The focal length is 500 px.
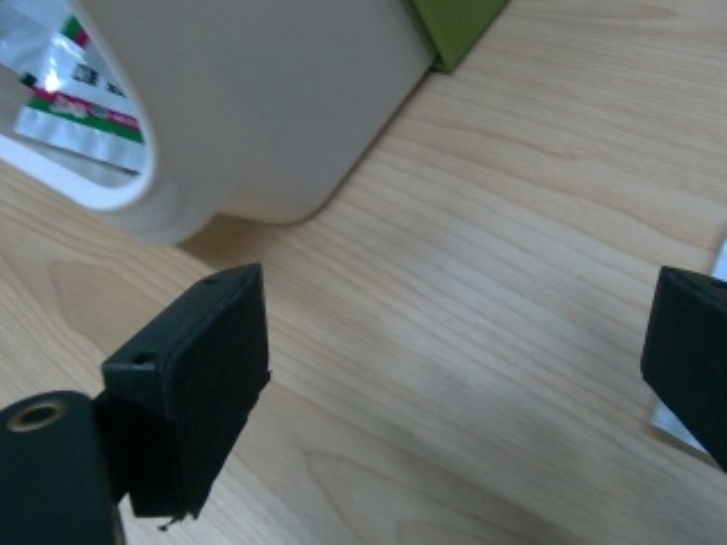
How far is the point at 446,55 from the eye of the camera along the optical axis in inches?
7.58

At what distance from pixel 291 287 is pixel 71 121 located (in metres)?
0.081

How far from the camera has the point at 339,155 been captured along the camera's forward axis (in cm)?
17.2

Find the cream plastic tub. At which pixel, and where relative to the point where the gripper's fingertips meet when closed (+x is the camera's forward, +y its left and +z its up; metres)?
[266,103], offset (0.024, 0.044, 0.052)

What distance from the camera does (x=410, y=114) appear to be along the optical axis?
0.197 meters

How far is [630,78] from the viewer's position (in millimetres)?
182

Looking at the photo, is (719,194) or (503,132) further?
(503,132)

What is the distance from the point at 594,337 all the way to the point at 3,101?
0.699ft

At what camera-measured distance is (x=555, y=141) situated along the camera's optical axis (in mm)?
173

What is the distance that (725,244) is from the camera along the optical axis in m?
0.133

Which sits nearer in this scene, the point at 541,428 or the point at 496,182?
the point at 541,428

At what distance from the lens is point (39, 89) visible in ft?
0.499

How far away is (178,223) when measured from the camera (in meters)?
0.126

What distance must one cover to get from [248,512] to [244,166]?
91mm

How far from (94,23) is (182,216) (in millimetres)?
46

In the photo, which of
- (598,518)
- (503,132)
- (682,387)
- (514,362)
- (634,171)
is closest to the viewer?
(682,387)

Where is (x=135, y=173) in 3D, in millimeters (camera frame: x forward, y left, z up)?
(163, 72, 31)

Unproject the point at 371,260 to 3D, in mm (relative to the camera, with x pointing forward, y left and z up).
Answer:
(163, -3, 4)
